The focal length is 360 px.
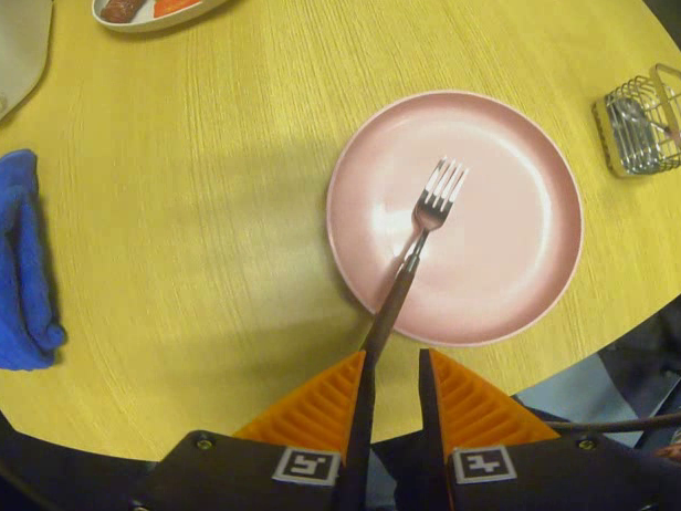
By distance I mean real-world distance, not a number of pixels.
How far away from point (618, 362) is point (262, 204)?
4.190 feet

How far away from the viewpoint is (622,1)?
0.319 metres

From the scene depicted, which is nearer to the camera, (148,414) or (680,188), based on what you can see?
(148,414)

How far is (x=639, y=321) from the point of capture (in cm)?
27.3

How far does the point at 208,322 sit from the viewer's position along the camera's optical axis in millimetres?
247

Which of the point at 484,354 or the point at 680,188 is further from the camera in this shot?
the point at 680,188

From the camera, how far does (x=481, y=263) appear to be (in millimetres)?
257

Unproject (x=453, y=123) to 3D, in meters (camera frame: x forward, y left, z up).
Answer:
(0.250, -0.085, 0.116)

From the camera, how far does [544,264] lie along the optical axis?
25.9cm

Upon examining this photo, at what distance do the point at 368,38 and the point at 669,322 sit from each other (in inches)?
56.36

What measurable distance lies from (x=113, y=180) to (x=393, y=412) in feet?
0.968

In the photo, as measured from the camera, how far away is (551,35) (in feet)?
0.951

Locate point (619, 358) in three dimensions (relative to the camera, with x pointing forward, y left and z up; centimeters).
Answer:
(91.5, -91.1, -44.5)

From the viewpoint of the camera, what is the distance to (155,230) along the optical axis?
0.809 ft

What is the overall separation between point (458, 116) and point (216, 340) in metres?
0.262

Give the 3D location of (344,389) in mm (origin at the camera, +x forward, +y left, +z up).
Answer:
(121, 0, -55)

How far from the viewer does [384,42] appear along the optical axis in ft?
0.886

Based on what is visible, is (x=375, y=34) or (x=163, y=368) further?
(x=375, y=34)

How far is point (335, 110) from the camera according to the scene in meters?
0.263

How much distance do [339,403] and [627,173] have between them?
0.346m

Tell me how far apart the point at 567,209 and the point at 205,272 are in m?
0.288
